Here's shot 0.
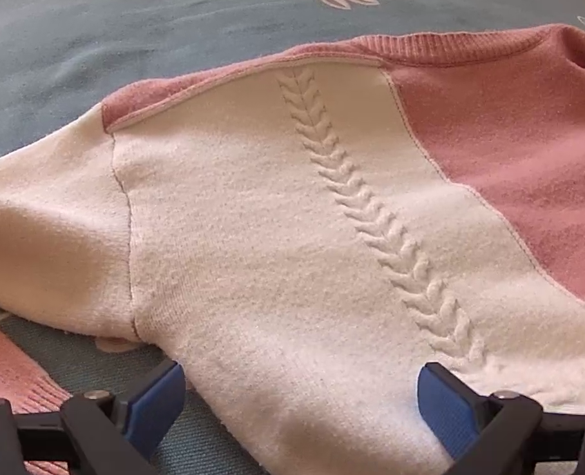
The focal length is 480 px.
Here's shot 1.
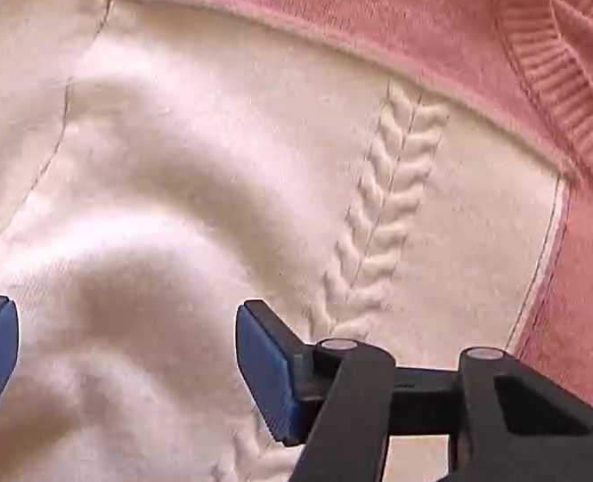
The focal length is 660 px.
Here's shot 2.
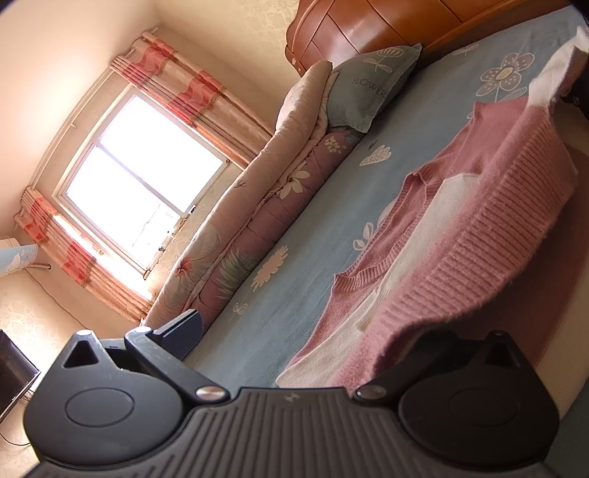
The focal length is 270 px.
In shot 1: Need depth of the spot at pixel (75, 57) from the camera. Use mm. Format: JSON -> {"answer_mm": 208}
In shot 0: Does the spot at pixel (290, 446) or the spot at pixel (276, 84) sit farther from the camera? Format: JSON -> {"answer": "spot at pixel (276, 84)"}
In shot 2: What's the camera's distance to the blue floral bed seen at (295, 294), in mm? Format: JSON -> {"answer_mm": 492}
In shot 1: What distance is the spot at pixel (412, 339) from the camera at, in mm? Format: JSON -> {"answer_mm": 197}
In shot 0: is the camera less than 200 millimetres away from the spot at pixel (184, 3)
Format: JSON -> {"answer": false}
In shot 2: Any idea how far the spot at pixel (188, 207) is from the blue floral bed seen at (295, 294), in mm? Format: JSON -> {"answer_mm": 2126}
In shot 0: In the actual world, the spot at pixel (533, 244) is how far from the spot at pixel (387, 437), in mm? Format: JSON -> {"answer_mm": 111}
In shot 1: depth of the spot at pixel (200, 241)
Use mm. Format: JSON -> {"answer_mm": 199}
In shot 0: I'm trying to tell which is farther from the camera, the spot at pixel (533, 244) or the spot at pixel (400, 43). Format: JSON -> {"answer": "spot at pixel (400, 43)"}
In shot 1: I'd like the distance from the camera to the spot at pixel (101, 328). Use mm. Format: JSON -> {"answer_mm": 188}
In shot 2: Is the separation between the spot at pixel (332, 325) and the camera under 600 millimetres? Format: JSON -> {"answer": true}
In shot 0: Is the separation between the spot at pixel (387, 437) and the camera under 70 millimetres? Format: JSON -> {"answer": false}
